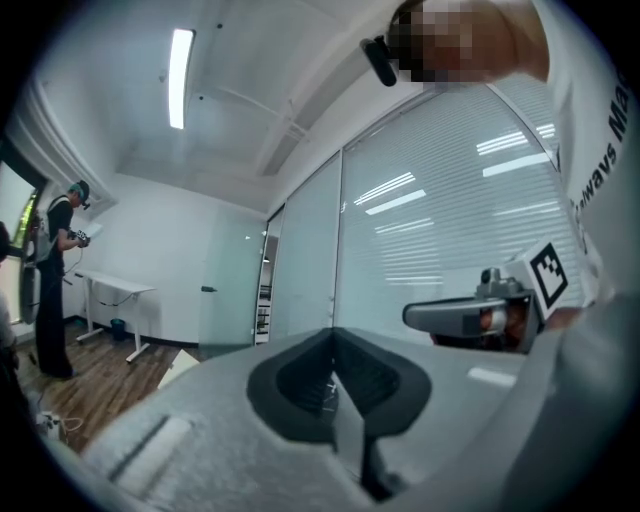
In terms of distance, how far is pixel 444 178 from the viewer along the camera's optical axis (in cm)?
49.3

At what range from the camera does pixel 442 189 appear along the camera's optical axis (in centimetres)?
49.7

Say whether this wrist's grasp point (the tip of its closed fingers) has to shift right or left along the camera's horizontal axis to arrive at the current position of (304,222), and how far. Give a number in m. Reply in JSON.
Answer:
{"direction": "left", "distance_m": 0.198}

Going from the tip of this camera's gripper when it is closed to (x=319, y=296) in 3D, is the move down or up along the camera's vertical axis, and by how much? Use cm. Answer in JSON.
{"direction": "down", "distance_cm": 21.8}

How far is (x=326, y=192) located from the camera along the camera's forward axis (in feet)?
3.79

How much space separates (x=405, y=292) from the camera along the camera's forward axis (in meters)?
0.56

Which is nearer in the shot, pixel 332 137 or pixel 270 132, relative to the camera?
pixel 332 137

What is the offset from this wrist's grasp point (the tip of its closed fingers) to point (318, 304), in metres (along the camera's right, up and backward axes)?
(-0.053, -0.270, -0.836)

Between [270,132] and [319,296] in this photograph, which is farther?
[270,132]

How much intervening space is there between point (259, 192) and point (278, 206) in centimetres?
84.5

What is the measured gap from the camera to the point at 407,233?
1.960 ft

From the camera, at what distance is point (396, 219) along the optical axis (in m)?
0.65

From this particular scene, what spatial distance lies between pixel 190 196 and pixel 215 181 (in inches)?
19.29

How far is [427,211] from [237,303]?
2.43 m

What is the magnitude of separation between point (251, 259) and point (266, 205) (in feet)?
3.47

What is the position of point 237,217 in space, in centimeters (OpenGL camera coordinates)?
(-138.6, 58.6, -215.0)

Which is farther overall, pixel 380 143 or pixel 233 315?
pixel 233 315

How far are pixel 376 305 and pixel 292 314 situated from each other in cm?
79.2

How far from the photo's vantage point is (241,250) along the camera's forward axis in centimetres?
214.4

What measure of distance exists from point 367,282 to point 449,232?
413 millimetres

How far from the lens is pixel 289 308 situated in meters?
1.25

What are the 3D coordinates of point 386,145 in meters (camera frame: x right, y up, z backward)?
(0.369, 0.663, -0.762)

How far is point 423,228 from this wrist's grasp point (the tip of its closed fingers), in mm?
605

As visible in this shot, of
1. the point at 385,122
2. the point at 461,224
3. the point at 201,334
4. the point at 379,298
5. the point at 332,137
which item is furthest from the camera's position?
the point at 201,334

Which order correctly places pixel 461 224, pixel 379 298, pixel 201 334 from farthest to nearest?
pixel 201 334 > pixel 379 298 > pixel 461 224

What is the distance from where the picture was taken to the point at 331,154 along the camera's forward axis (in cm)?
118.4

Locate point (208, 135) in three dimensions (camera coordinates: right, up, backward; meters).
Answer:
(-1.854, 1.894, -1.658)
